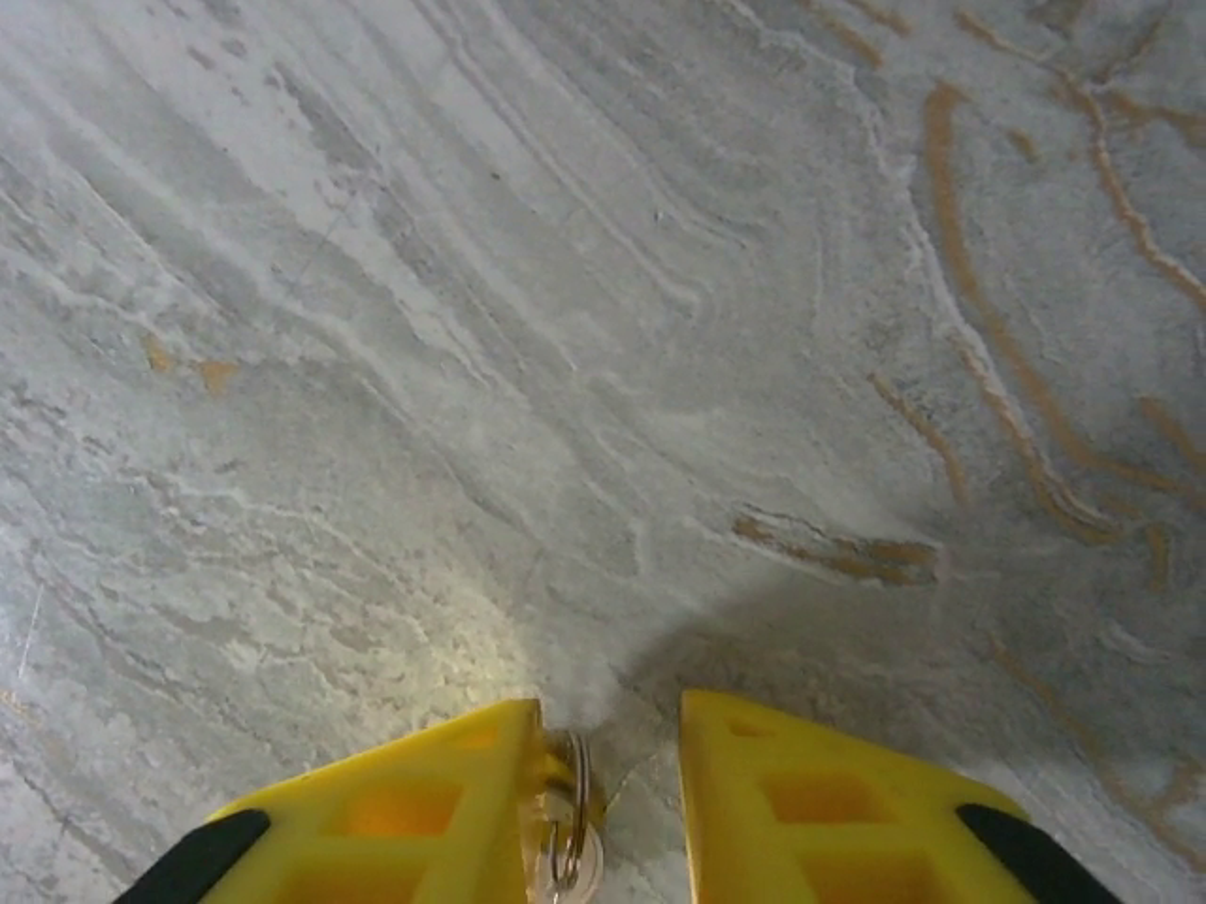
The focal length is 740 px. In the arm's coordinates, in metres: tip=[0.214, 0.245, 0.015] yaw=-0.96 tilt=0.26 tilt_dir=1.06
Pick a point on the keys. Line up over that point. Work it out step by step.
Keys: pixel (562, 842)
Spot straight below the gripper: (615, 723)
Error right in the picture ≈ -0.007 m
Error up in the picture ≈ -0.018 m
Picture right, in the arm's axes = (cos(yaw), sin(yaw)) = (cos(-0.96), sin(-0.96)) = (0.574, -0.819)
Picture up, in the arm's axes = (-sin(yaw), cos(yaw)) = (0.819, 0.574)
Move = error right × picture right + error up × picture up = -0.007 × (0.574, -0.819) + (-0.018) × (0.819, 0.574) = (-0.019, -0.005) m
Goal = tip + move = (0.214, 0.245) + (-0.019, -0.005) = (0.195, 0.240) m
Length of the move = √((-0.019)² + (-0.005)²) = 0.01965 m
Lined up before moving (within 0.02 m)? 0.01965 < 0.02, so yes
